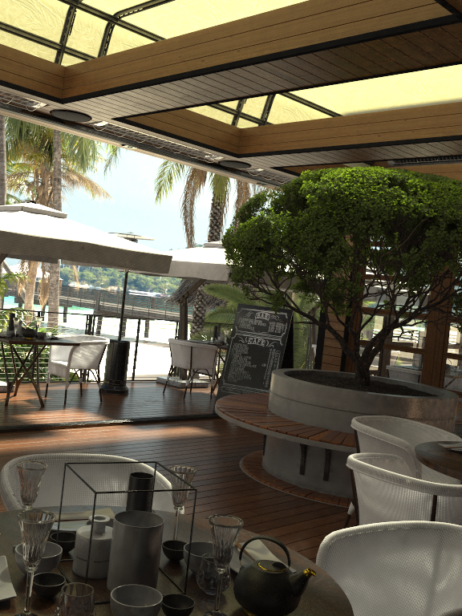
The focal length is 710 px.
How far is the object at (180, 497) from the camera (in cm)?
206.6
